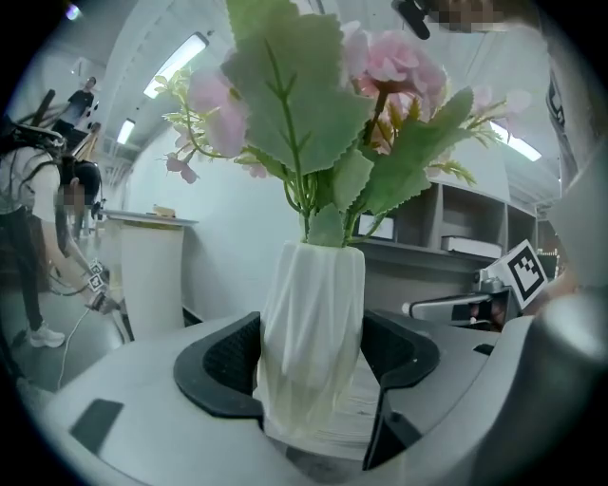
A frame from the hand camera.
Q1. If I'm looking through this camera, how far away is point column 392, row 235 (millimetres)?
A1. 460 millimetres

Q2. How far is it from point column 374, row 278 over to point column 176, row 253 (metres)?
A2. 0.826 metres

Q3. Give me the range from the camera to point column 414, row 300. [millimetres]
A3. 451 millimetres

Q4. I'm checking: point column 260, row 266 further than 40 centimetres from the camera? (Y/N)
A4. Y

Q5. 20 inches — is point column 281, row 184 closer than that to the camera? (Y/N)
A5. N

